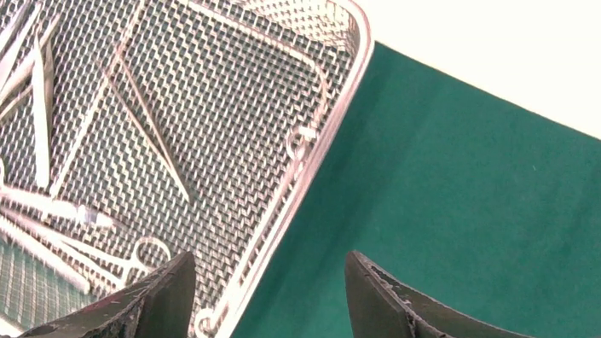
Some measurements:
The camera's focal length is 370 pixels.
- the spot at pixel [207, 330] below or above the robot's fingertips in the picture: Below.
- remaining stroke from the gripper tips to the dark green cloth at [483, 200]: 7.4 cm.
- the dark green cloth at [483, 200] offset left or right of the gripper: Right 13.5 cm.
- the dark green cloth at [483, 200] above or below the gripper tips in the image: Above.
